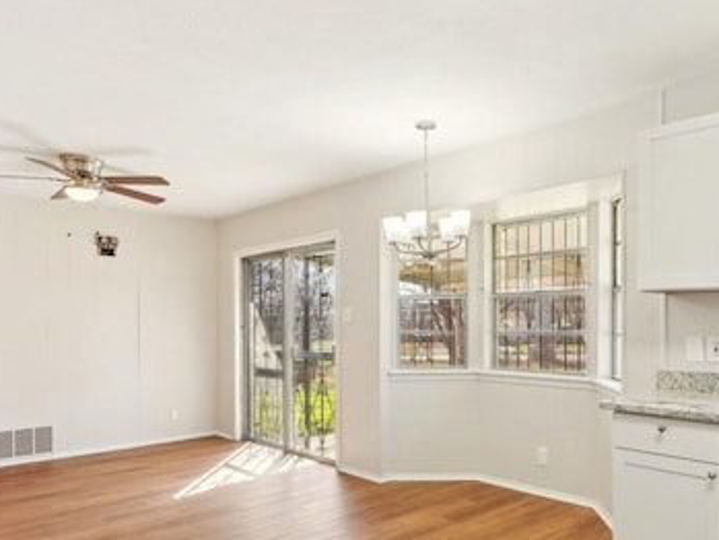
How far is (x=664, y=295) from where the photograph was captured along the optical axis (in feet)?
9.71

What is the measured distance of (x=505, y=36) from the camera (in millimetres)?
2607

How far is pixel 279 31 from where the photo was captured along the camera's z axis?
2.66 meters

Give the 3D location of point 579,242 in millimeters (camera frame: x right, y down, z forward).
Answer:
(1613, -199, 4151)

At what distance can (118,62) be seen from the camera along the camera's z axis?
305 centimetres

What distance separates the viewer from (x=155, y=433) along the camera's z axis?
675 cm

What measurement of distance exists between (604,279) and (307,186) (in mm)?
2792

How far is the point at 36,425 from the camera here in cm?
606

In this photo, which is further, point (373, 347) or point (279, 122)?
point (373, 347)

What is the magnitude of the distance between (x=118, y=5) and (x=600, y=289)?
10.5ft

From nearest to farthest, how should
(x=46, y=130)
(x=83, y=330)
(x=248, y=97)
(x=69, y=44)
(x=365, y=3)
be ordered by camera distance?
(x=365, y=3) → (x=69, y=44) → (x=248, y=97) → (x=46, y=130) → (x=83, y=330)

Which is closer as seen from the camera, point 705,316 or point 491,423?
point 705,316

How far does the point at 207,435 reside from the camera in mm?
7026

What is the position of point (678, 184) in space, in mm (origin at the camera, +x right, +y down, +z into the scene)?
(1523, -405, 2676)

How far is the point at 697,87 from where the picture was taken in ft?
9.60

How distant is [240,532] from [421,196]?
8.83 ft

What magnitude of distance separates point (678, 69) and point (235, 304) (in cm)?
523

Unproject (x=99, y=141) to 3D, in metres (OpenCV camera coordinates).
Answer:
(-1.71, -0.85, 4.30)

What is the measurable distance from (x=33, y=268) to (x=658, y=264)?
5683 mm

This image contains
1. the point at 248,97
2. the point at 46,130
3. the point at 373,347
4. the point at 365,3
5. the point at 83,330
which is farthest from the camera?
the point at 83,330

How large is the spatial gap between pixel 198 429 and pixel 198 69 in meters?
4.99

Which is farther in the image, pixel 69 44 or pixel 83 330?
pixel 83 330

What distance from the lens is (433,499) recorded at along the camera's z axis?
13.7 feet
